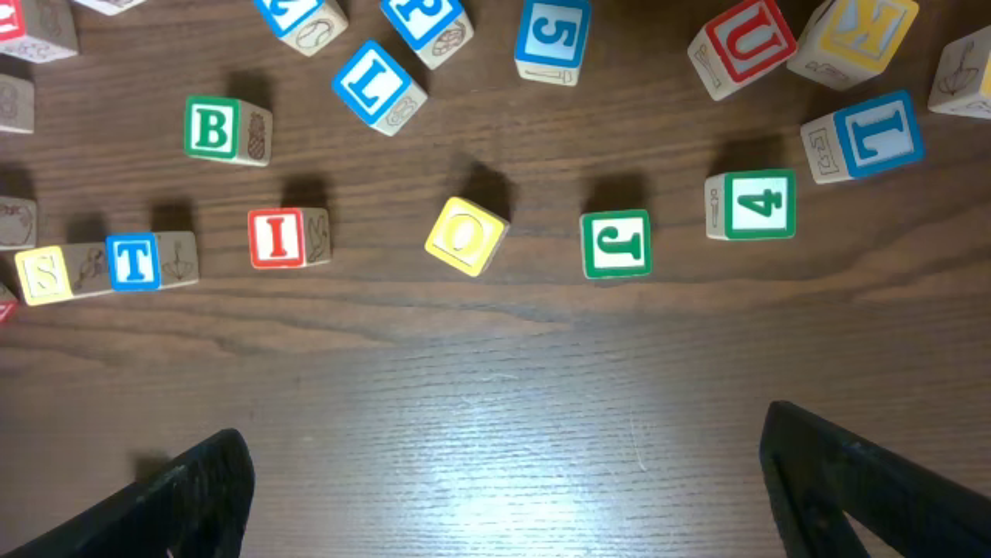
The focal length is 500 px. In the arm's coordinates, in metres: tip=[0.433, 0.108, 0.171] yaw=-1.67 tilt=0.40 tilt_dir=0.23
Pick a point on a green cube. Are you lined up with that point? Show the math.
Green cube: at (228, 126)
Going straight down, the gripper lands at: (537, 324)
Error right in the picture: about -0.153 m
Error up in the picture: about 0.101 m
Picture right, in the arm's axes = (cos(yaw), sin(yaw)) = (cos(-1.67), sin(-1.67)) = (-0.099, -0.995)
Picture up, in the arm's axes = (-sin(yaw), cos(yaw)) = (0.995, -0.099)
Move = error right * picture right + error up * picture up = -0.153 * (-0.099, -0.995) + 0.101 * (0.995, -0.099) = (0.116, 0.142) m
Target = tip + move = (0.433, 0.108) + (0.116, 0.142) = (0.549, 0.250) m
Distance to move = sqrt(0.116^2 + 0.142^2) = 0.183 m
Lined up (within 0.02 m)? 0.183 >= 0.02, so no
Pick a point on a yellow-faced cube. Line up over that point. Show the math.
Yellow-faced cube: at (469, 230)
Going straight down, the gripper lands at: (537, 324)
Error right in the picture: about -0.031 m
Error up in the picture: about 0.049 m
Picture right, in the arm's axes = (cos(yaw), sin(yaw)) = (cos(-1.67), sin(-1.67)) = (-0.099, -0.995)
Picture up, in the arm's axes = (-sin(yaw), cos(yaw)) = (0.995, -0.099)
Move = error right * picture right + error up * picture up = -0.031 * (-0.099, -0.995) + 0.049 * (0.995, -0.099) = (0.052, 0.026) m
Target = tip + move = (0.433, 0.108) + (0.052, 0.026) = (0.485, 0.134) m
Distance to move = sqrt(0.052^2 + 0.026^2) = 0.058 m
Lined up already (within 0.02 m)? 0.058 >= 0.02, so no
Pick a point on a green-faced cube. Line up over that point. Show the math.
Green-faced cube: at (751, 202)
Going straight down, the gripper lands at: (537, 324)
Error right in the picture: about 0.095 m
Error up in the picture: about 0.062 m
Picture right, in the arm's axes = (cos(yaw), sin(yaw)) = (cos(-1.67), sin(-1.67)) = (-0.099, -0.995)
Picture up, in the arm's axes = (-sin(yaw), cos(yaw)) = (0.995, -0.099)
Move = error right * picture right + error up * picture up = 0.095 * (-0.099, -0.995) + 0.062 * (0.995, -0.099) = (0.052, -0.101) m
Target = tip + move = (0.433, 0.108) + (0.052, -0.101) = (0.485, 0.007) m
Distance to move = sqrt(0.052^2 + (-0.101)^2) = 0.114 m
Lined up already (within 0.02 m)? 0.114 >= 0.02, so no
